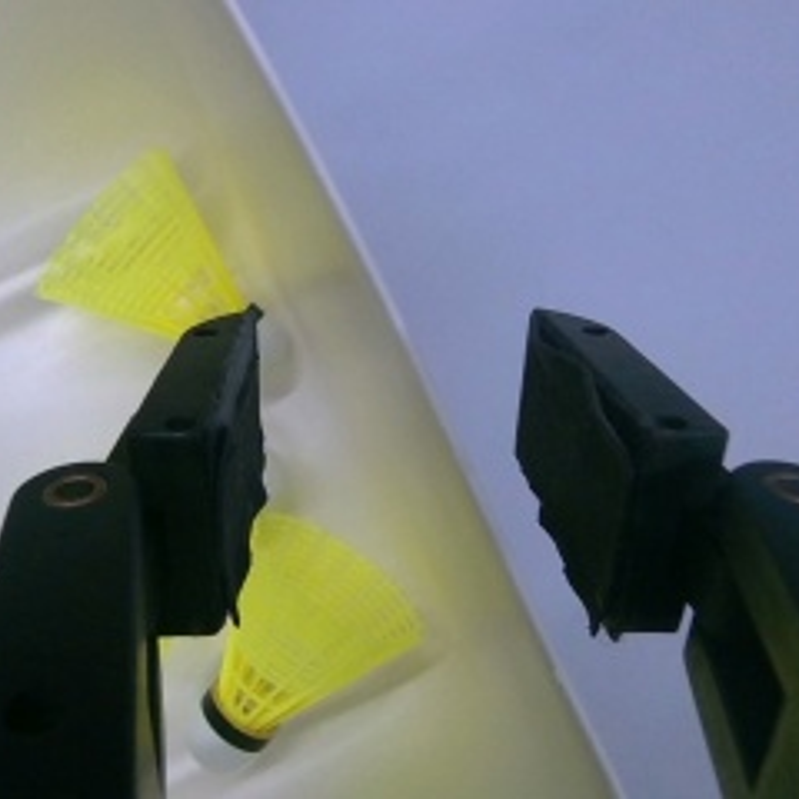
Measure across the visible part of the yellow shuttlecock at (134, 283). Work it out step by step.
Physical size ≈ 4.8 cm
Edges: (94, 205), (161, 335)
Size in pixels = √((161 − 94)² + (335 − 205)²) = 146 px
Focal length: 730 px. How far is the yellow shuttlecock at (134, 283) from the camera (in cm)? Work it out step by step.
Depth = focal length × physical size / size in pixels = 730 × 4.8 / 146 = 24.0 cm
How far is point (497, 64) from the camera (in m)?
0.294
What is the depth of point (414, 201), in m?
0.285
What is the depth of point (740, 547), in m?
0.072
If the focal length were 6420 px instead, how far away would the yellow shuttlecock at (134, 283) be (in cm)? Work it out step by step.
Depth = focal length × physical size / size in pixels = 6420 × 4.8 / 146 = 211.1 cm
